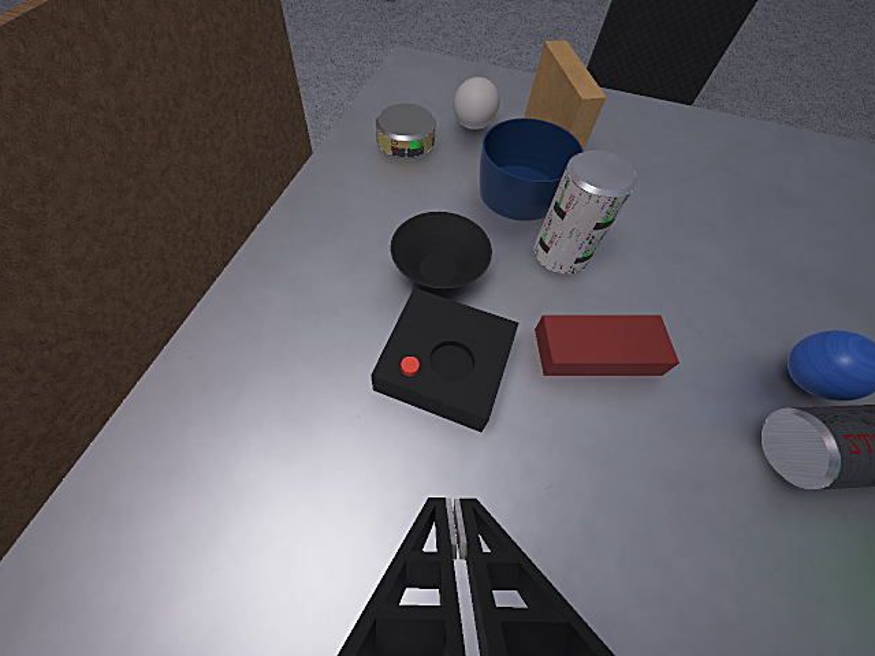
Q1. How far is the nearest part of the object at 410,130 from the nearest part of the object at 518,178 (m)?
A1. 0.084 m.

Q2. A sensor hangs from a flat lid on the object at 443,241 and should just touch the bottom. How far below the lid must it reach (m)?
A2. 0.035 m.

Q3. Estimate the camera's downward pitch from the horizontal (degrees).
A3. 59°.

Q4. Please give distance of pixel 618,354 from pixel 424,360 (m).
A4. 0.187 m.

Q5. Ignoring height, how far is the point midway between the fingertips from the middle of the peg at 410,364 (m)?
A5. 0.144 m.

